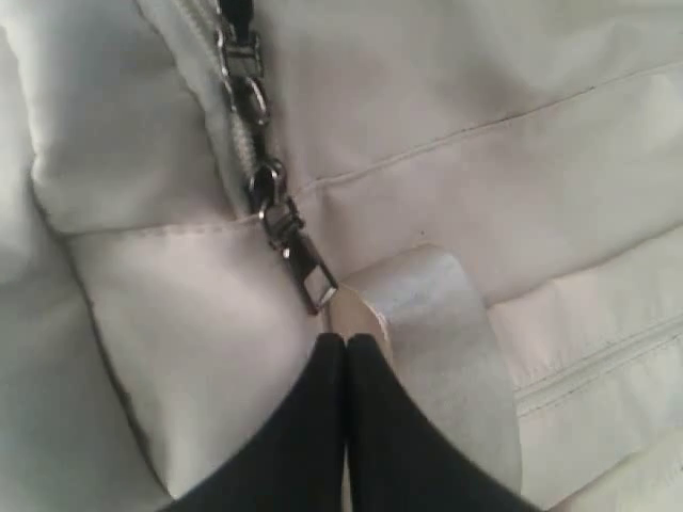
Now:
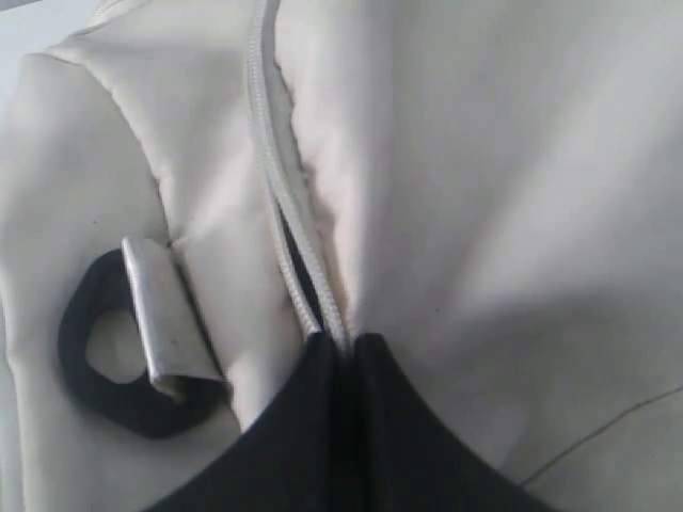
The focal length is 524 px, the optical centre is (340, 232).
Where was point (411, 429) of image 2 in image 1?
on the gripper
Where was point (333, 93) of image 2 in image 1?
out of view
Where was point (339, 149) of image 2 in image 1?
out of view
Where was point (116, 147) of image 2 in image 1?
out of view
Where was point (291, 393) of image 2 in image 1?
on the gripper
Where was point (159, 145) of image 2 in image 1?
out of view
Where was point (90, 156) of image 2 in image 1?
out of view
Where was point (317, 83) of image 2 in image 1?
out of view
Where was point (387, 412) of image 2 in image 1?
on the gripper
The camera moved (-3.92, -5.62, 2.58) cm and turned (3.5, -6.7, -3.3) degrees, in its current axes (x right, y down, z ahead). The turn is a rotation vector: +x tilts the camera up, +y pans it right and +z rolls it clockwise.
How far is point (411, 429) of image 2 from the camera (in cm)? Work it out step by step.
In image 1: it moves with the camera, so can't triangulate
Depth by eye ≈ 7.9 cm
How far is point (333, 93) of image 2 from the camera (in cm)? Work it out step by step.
In image 1: out of view, so can't triangulate
Depth by eye ≈ 14.5 cm
